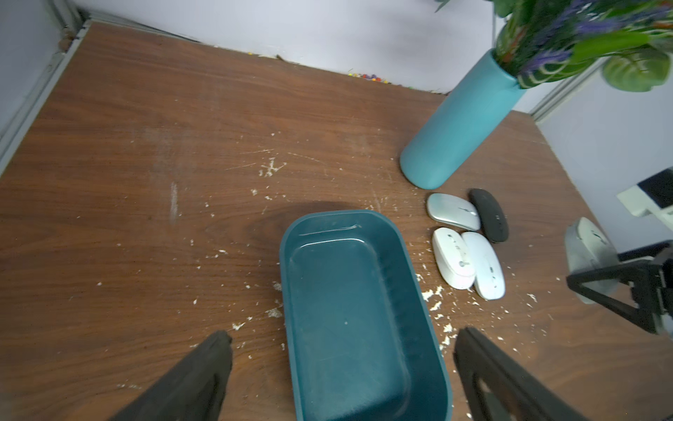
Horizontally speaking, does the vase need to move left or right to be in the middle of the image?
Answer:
Left.
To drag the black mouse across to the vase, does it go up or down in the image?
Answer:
Up.
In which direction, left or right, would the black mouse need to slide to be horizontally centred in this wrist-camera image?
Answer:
Left.
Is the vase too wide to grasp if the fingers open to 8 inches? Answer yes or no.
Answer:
No.
